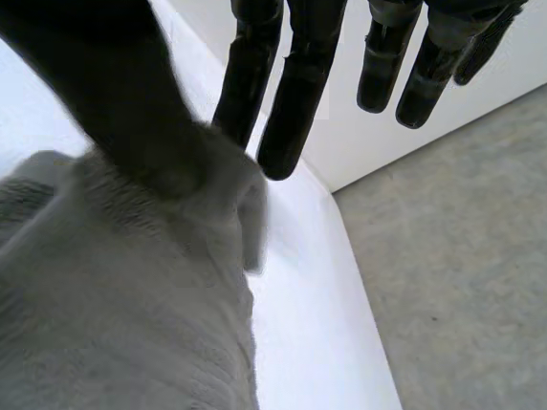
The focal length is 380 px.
> Given the spot at (316, 311) and the spot at (427, 321), return the one farther from the camera.
the spot at (427, 321)
> Work out how far the spot at (386, 181) is from the camera's viewpoint.
~85.4 centimeters
> The spot at (390, 247) is how far from the camera?
~76.1 centimeters
> camera to the spot at (292, 377) distance pls
~36.7 centimeters
